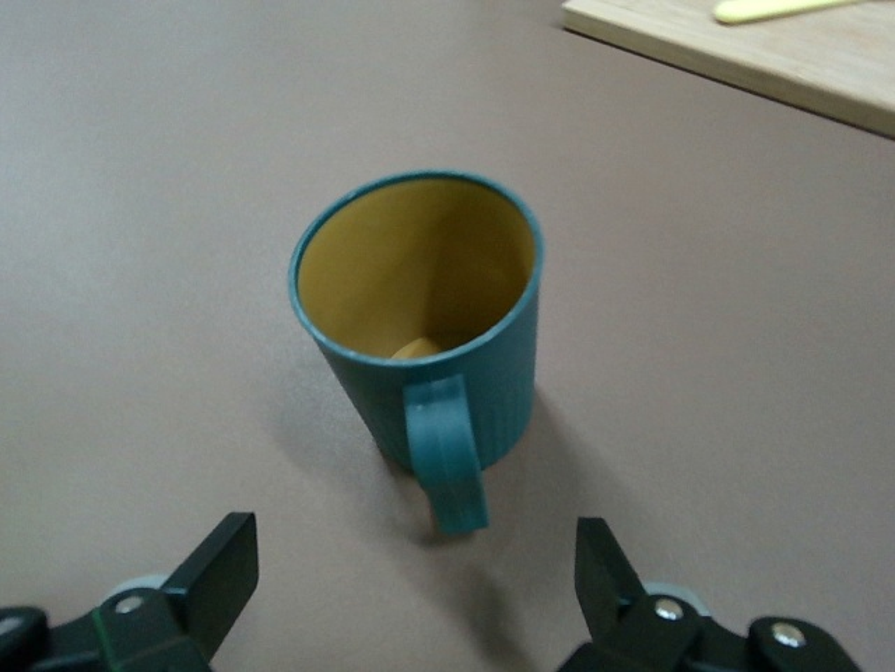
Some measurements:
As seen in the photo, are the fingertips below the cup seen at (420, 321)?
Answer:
yes
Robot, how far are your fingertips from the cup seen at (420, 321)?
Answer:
~11.7 centimetres
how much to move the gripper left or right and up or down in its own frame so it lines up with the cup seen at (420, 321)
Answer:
0.5 centimetres to the left; 6.4 centimetres up
